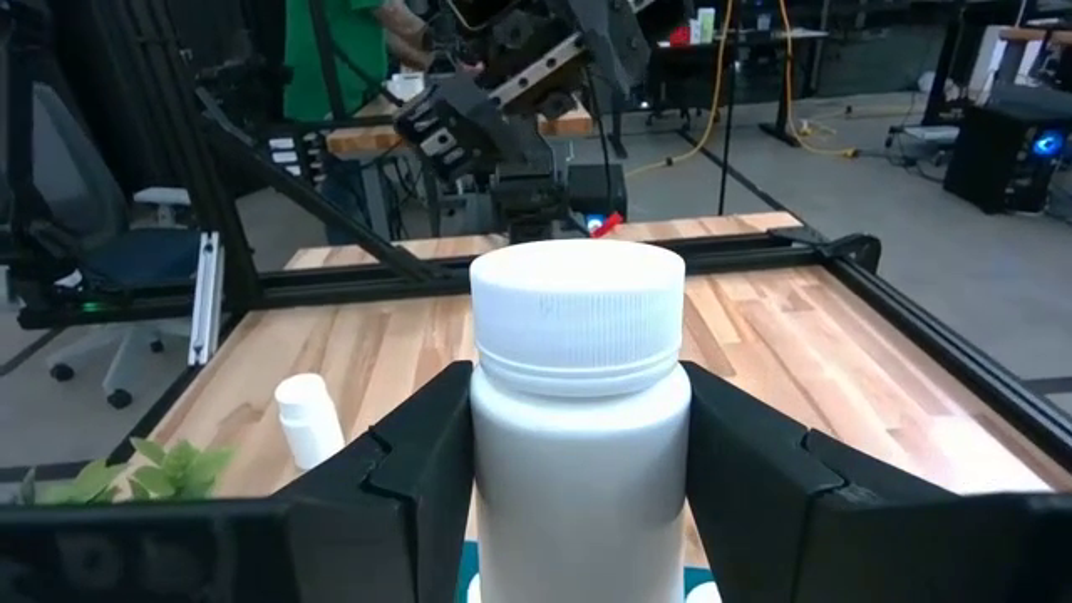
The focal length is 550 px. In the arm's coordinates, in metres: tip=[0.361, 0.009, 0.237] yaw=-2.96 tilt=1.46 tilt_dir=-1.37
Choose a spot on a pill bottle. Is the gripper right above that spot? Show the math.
Pill bottle: at (582, 392)
Going straight down, the gripper lands at: (585, 389)
Error right in the image ~ -0.001 m
Error up in the image ~ -0.026 m
Image right, in the arm's axes = (cos(yaw), sin(yaw)) = (cos(-2.96), sin(-2.96)) = (-0.984, -0.181)
Image up, in the arm's axes = (-sin(yaw), cos(yaw)) = (0.181, -0.984)
Move = error right * image right + error up * image up = -0.001 * (-0.984, -0.181) + (-0.026) * (0.181, -0.984) = (-0.004, 0.026) m
New position = tip + move = (0.361, 0.009) + (-0.004, 0.026) = (0.357, 0.035) m
Distance to move = sqrt((-0.004)**2 + 0.026**2) = 0.026 m
Lined up (within 0.02 m)? 0.026 >= 0.02, so no
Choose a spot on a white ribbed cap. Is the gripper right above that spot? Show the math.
White ribbed cap: at (578, 298)
Going straight down, the gripper lands at: (585, 389)
Error right in the image ~ 0.000 m
Error up in the image ~ -0.022 m (as if seen from straight overhead; perspective puts the point's pixel above the landing spot)
Image right, in the arm's axes = (cos(yaw), sin(yaw)) = (cos(-2.96), sin(-2.96)) = (-0.984, -0.181)
Image up, in the arm's axes = (-sin(yaw), cos(yaw)) = (0.181, -0.984)
Move = error right * image right + error up * image up = 0.000 * (-0.984, -0.181) + (-0.022) * (0.181, -0.984) = (-0.004, 0.022) m
New position = tip + move = (0.361, 0.009) + (-0.004, 0.022) = (0.357, 0.031) m
Distance to move = sqrt((-0.004)**2 + 0.022**2) = 0.022 m
Lined up (within 0.02 m)? 0.022 >= 0.02, so no
